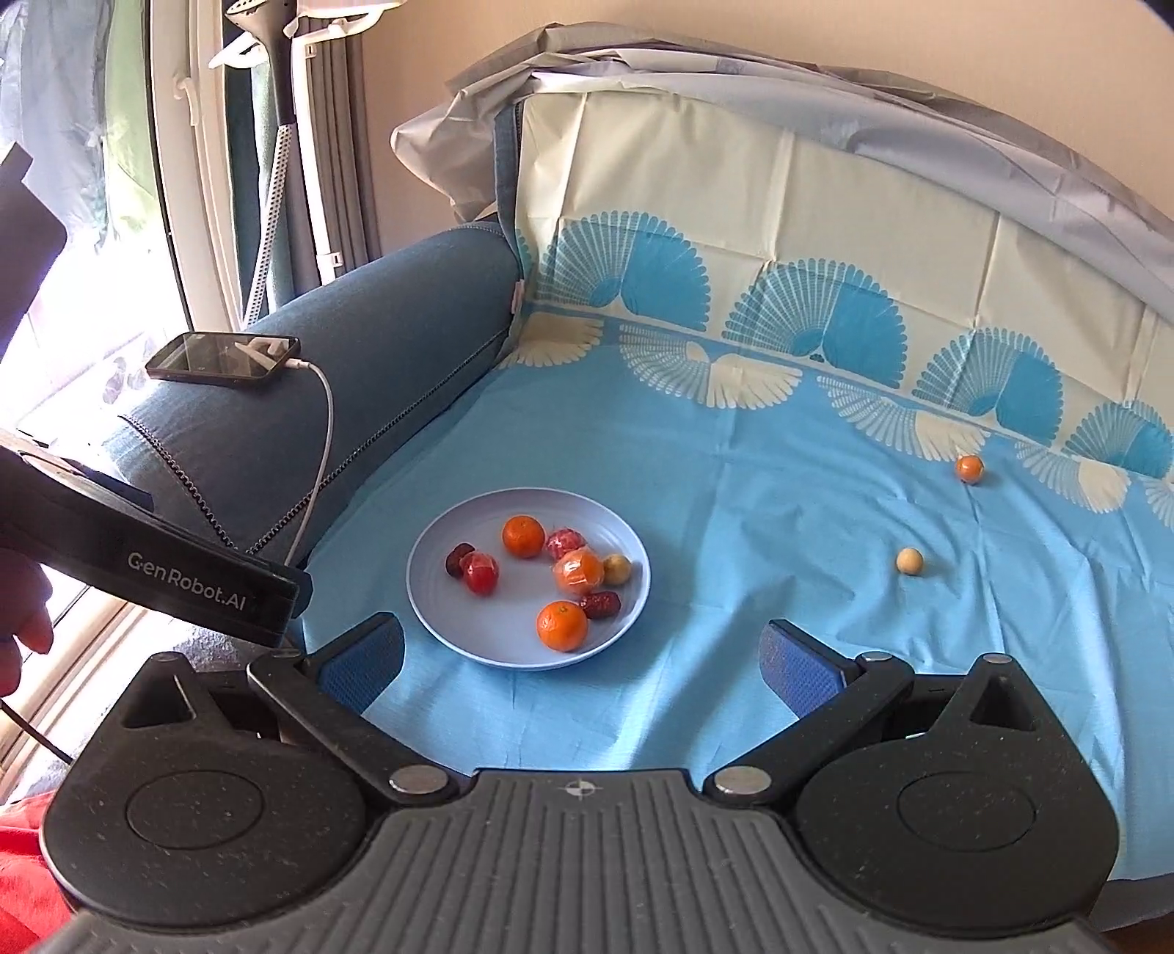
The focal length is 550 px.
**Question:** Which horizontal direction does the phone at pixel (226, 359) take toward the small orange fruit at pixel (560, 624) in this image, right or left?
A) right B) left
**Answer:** A) right

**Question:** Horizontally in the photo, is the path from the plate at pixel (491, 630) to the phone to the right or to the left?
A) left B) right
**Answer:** A) left

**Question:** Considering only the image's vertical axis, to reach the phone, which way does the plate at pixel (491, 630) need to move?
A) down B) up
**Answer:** B) up

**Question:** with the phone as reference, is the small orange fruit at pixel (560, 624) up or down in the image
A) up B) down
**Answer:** B) down

